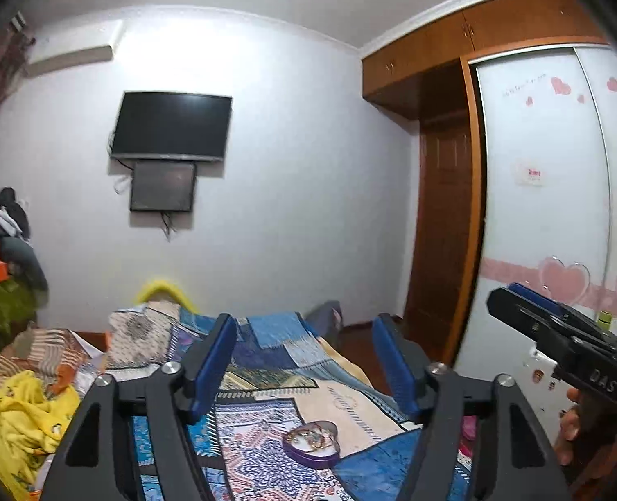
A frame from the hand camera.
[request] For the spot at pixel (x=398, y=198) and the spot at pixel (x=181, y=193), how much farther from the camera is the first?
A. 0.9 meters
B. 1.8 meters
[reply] A. 0.9 meters
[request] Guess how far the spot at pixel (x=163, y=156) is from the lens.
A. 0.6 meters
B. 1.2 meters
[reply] B. 1.2 meters
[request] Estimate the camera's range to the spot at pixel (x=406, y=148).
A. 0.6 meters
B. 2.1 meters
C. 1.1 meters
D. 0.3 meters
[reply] B. 2.1 meters
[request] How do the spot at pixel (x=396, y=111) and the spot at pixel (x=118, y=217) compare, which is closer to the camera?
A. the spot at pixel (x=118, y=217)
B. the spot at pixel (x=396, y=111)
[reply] A. the spot at pixel (x=118, y=217)
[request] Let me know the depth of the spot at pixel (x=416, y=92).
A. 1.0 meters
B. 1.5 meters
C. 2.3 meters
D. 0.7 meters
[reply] B. 1.5 meters
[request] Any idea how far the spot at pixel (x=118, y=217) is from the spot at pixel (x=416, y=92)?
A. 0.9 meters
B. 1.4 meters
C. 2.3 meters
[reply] C. 2.3 meters
